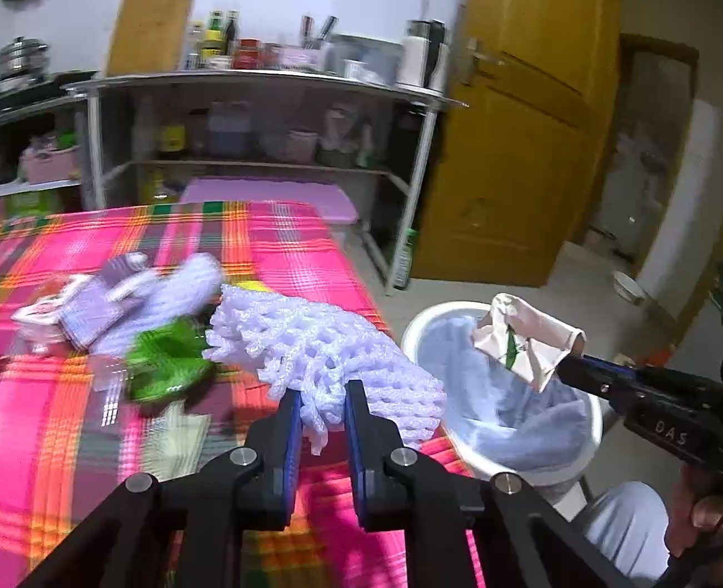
point (301, 119) depth value: 124.4 cm
bin pixel: (415, 334)
